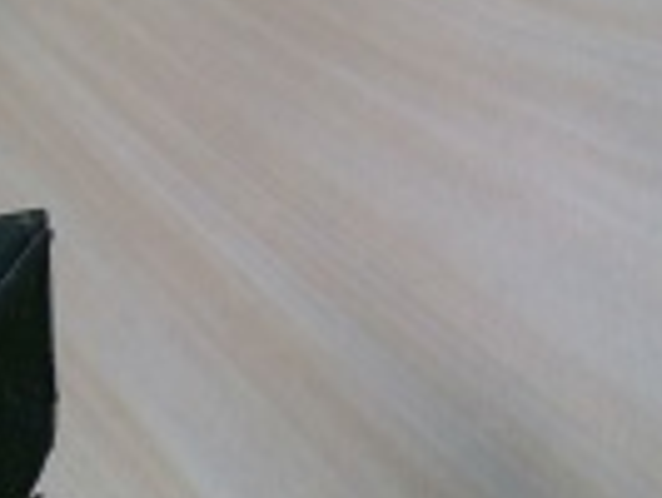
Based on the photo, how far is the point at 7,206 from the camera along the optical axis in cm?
25.1

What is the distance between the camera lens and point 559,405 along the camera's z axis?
170mm

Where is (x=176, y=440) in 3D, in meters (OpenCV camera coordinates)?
(-0.028, 0.034, 0.196)

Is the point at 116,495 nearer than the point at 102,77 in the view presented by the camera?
Yes

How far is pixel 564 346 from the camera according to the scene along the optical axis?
0.177 metres

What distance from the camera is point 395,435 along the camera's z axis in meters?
0.179

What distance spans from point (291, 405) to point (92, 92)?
111 millimetres

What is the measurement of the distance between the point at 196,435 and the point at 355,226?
0.049m

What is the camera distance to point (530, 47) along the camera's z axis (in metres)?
0.216

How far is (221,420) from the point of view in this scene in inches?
7.65

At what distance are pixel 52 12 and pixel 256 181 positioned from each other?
104 mm

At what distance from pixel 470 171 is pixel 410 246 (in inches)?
0.73

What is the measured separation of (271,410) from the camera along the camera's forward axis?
0.627 feet

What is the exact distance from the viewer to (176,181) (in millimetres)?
234

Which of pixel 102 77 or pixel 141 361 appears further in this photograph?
pixel 102 77

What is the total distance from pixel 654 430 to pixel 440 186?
2.50 inches

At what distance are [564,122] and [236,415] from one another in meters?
0.081

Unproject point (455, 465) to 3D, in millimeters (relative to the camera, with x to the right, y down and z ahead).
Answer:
(19, 34, 172)

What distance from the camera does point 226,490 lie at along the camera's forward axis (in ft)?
0.609

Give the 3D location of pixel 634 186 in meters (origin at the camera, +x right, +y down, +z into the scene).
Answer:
(0.053, -0.011, 0.189)
